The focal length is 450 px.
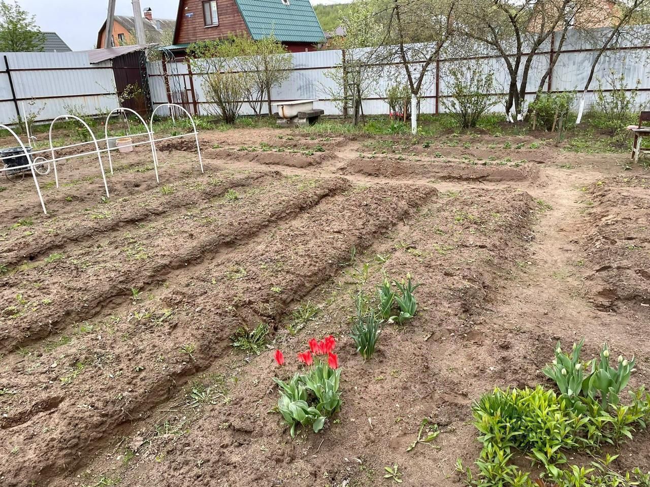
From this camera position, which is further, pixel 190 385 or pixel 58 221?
pixel 58 221

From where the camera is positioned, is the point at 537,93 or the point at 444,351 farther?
the point at 537,93

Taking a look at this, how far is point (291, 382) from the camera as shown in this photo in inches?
94.4

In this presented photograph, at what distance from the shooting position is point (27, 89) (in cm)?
1449

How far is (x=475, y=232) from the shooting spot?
4.81m

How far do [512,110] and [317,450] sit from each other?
11829mm

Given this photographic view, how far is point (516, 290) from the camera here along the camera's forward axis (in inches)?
152

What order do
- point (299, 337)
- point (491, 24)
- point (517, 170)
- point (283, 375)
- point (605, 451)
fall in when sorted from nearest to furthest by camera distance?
point (605, 451) → point (283, 375) → point (299, 337) → point (517, 170) → point (491, 24)

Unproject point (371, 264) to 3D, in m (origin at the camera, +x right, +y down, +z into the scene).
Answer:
(0.48, 0.21, 4.54)

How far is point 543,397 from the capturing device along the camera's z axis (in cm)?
211

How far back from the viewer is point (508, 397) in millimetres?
2107

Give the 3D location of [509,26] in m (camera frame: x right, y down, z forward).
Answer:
(4.45, -5.25, 10.77)

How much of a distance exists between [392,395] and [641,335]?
183 cm

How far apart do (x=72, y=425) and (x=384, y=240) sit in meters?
3.48

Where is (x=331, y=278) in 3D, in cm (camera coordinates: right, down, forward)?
(6, 34, 428)

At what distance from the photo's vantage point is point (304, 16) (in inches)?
889

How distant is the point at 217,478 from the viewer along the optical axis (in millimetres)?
2145

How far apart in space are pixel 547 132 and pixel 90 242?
9.45 metres

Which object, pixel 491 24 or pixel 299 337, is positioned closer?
pixel 299 337

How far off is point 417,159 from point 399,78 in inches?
233

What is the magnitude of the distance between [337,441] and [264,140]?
9.80 metres

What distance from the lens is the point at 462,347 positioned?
9.82ft

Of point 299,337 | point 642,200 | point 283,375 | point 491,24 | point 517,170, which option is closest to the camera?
point 283,375
